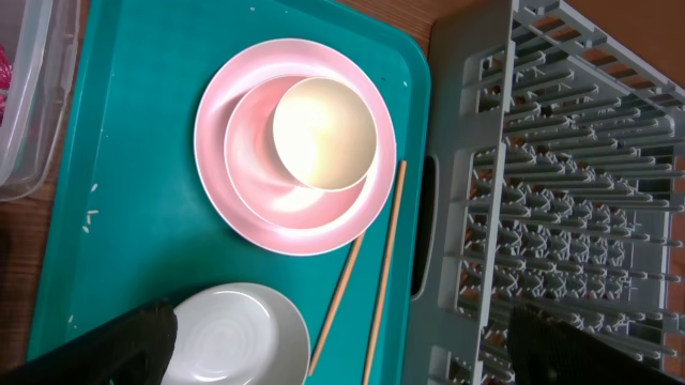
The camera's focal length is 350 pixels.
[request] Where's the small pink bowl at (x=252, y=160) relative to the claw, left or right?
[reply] left
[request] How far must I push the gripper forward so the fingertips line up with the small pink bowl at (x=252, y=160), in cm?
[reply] 19 cm
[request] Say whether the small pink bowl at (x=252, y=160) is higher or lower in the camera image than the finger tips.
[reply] higher
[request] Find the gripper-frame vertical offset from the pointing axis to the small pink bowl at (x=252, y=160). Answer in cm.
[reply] down: 3 cm
